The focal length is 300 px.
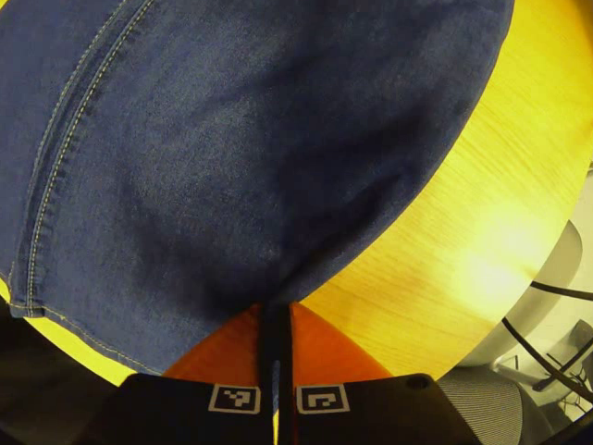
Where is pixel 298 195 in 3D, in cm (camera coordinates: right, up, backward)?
(0.1, 1.4, -13.5)

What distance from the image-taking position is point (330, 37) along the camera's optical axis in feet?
0.376

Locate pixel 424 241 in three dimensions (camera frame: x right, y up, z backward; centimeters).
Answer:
(6.4, -1.3, -13.7)

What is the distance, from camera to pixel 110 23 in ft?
0.353

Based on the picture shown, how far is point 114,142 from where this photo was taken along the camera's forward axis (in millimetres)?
128

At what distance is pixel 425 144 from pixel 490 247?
7.7 cm

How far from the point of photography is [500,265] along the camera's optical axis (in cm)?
14.2

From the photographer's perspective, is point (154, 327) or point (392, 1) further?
point (154, 327)

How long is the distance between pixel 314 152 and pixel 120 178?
0.101m

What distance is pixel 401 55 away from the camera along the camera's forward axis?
0.116m

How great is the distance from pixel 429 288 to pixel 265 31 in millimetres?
172

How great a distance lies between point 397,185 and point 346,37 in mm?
86

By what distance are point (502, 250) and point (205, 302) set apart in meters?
0.169

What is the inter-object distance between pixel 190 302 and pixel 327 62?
0.155 m

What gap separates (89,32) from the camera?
10.8 cm

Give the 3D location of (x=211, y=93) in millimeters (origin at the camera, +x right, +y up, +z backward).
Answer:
(-40, 68, -122)

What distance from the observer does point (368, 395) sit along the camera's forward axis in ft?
0.219

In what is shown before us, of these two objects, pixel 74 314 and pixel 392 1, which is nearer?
pixel 392 1

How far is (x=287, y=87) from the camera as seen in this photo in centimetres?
12.3

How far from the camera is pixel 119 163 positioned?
130mm
